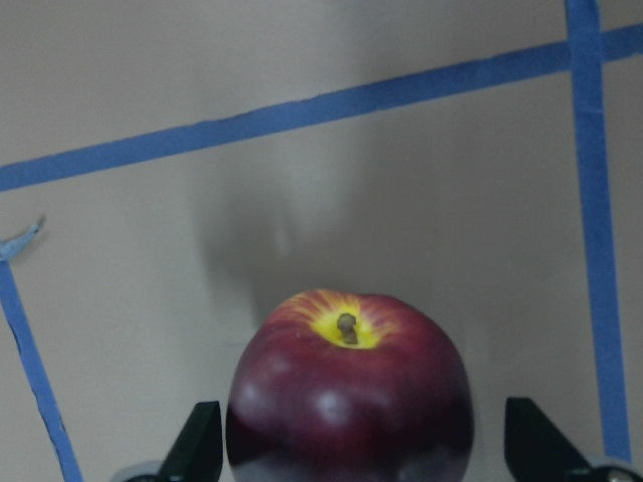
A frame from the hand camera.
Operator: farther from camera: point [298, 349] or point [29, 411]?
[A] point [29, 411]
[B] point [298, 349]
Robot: [A]
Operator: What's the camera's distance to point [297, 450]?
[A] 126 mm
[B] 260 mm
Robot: [A]
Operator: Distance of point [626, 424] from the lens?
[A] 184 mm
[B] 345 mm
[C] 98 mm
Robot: [A]
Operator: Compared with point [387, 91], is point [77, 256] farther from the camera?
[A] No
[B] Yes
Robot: [B]
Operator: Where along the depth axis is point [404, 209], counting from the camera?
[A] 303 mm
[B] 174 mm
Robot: [B]
